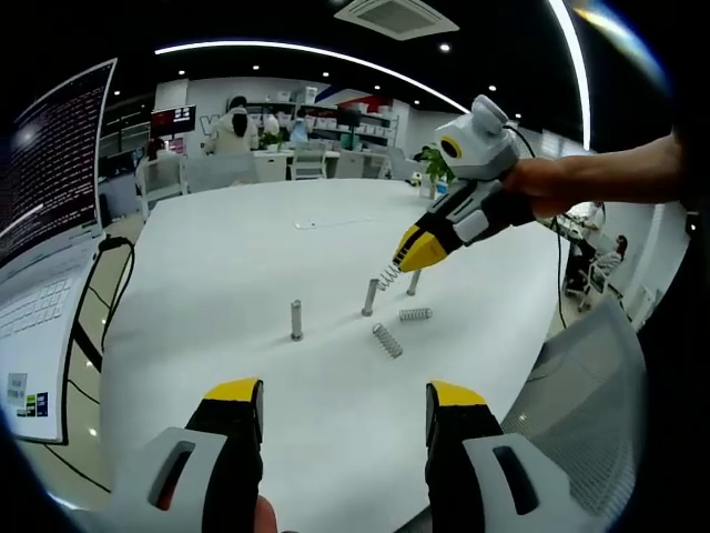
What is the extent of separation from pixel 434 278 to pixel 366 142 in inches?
246.32

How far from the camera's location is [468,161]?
0.617 feet

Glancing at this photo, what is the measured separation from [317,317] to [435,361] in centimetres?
17.4

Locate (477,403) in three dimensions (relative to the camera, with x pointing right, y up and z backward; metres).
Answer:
(0.054, -0.053, -0.078)

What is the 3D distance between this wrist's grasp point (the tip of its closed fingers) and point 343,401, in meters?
0.13

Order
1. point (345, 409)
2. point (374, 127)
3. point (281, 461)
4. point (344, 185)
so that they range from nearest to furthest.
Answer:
point (281, 461) → point (345, 409) → point (344, 185) → point (374, 127)

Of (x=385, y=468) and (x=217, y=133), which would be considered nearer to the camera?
(x=385, y=468)

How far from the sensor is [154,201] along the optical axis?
1515mm

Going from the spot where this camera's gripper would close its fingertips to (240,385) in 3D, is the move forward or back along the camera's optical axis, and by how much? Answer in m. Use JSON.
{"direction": "back", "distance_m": 0.028}

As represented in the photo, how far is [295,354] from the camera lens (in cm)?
26.8

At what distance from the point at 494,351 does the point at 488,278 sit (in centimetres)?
24.7

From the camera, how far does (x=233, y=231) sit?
53.6 centimetres

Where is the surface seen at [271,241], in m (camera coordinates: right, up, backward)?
(-0.178, 0.081, -0.510)

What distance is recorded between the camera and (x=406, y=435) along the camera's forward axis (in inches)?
7.62

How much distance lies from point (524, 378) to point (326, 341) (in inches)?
11.77

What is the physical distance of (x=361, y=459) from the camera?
0.17m

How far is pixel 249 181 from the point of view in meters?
1.19

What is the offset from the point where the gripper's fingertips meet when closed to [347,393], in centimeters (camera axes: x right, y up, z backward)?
(-0.5, -6.8, -11.8)

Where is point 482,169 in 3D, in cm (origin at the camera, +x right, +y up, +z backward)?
(12.5, 10.1, -17.9)

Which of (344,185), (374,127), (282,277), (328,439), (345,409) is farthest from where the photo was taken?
(374,127)

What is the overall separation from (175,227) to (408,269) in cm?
65.8

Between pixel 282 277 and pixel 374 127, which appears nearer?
pixel 282 277

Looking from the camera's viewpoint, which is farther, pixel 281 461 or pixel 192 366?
pixel 192 366

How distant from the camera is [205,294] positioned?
33.1 centimetres

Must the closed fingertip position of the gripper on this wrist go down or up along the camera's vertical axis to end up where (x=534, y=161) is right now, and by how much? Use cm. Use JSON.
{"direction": "up", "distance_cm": 17.7}

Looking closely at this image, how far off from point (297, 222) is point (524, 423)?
0.65 meters

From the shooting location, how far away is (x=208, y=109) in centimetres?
361.1
